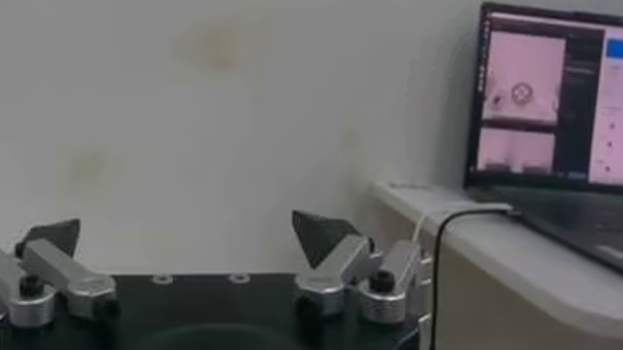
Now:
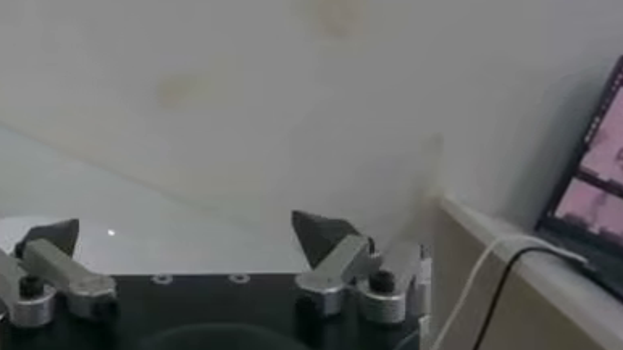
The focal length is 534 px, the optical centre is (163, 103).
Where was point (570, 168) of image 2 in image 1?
[475, 120]
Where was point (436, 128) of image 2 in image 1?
[344, 122]
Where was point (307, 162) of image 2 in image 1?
[237, 193]
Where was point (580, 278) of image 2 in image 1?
[507, 227]
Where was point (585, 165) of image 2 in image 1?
[487, 113]
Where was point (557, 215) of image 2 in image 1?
[479, 167]
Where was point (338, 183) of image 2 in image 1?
[273, 203]
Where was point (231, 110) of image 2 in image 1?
[148, 169]
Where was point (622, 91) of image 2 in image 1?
[494, 35]
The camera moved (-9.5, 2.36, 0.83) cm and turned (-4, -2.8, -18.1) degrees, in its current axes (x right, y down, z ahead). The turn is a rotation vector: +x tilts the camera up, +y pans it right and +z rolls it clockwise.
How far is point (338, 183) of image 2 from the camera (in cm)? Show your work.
Same point in image 1: (273, 203)
Lens distortion: small
With the camera's turn undone = (273, 203) rotated by (4, 2.8, 18.1) degrees = (268, 199)
Parallax in x = 268 - 338 = -70 px
Pixels from centre = 268 - 163 = 105 px
Depth = (focal length × move right - pixels from centre × move ahead) / parallax = (534 × (-9.5) - 105 × 0.83) / (-70) = (-5073 - 87.15) / (-70) = -5160.15 / (-70) = 73.7 cm
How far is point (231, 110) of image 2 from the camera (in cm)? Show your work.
Same point in image 1: (148, 169)
Lens distortion: small
With the camera's turn undone = (148, 169) rotated by (4, 2.8, 18.1) degrees = (160, 128)
Parallax in x = 160 - 231 = -71 px
Pixels from centre = 160 - 163 = -3 px
Depth = (focal length × move right - pixels from centre × move ahead) / parallax = (534 × (-9.5) - (-3) × 0.83) / (-71) = (-5073 - (-2.49)) / (-71) = -5070.51 / (-71) = 71.4 cm
